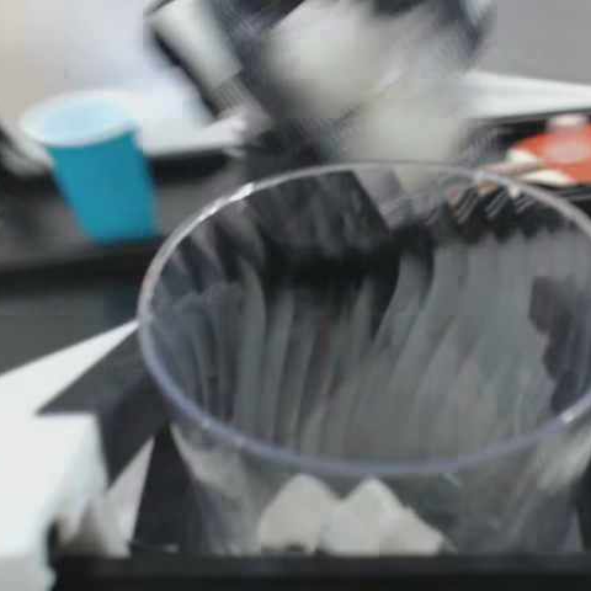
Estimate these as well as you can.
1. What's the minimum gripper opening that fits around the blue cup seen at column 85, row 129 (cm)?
Approx. 7.5 cm.
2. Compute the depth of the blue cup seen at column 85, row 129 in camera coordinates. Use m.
Approx. 0.690 m.
